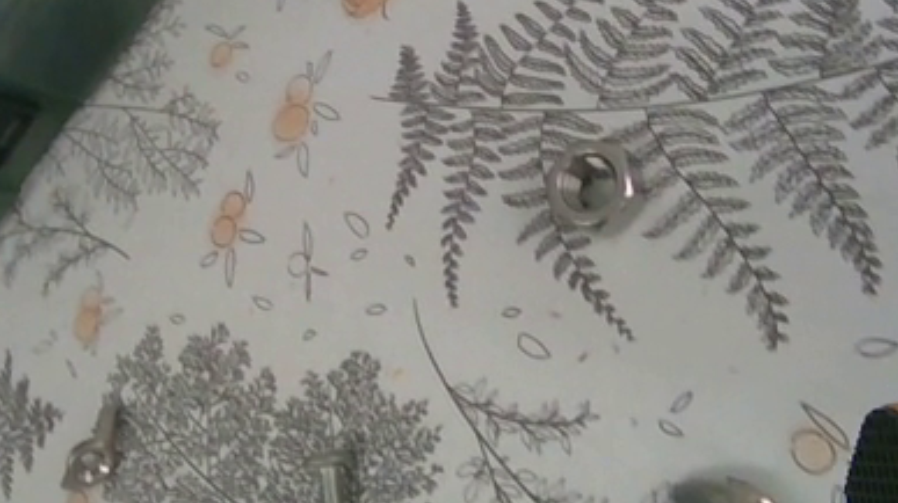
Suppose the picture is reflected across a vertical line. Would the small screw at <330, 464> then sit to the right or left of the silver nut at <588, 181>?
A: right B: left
A
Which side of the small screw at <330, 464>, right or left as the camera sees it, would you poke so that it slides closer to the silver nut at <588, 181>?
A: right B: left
B
